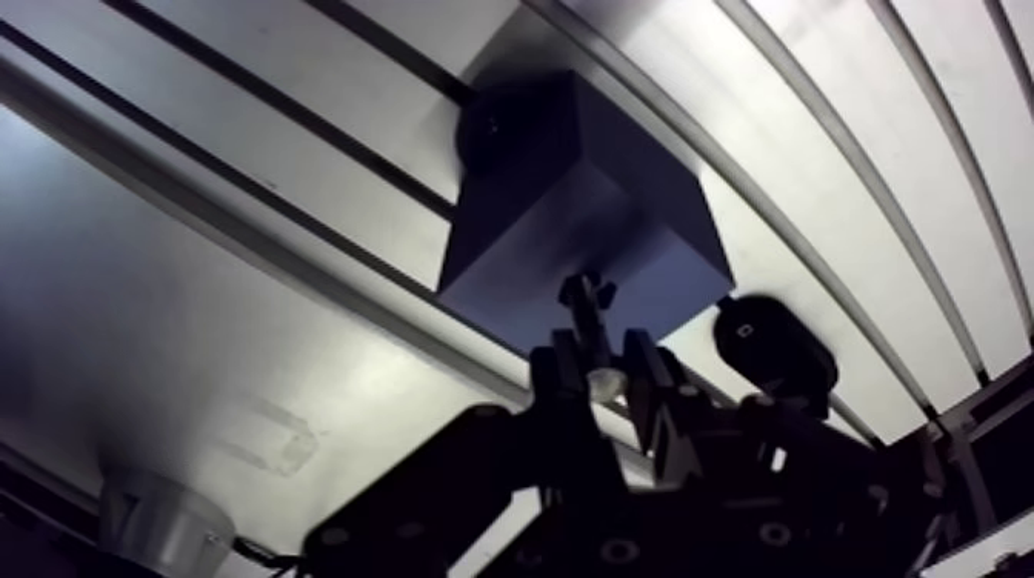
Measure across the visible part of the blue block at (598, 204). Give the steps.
True size ≈ 10.0 cm
Opposite edges: (452, 219), (703, 194)
Size in pixels = sqrt((703 - 452)^2 + (219 - 194)^2) = 252 px
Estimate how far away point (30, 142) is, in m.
0.229
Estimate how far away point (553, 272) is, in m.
0.192
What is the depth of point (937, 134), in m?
0.207
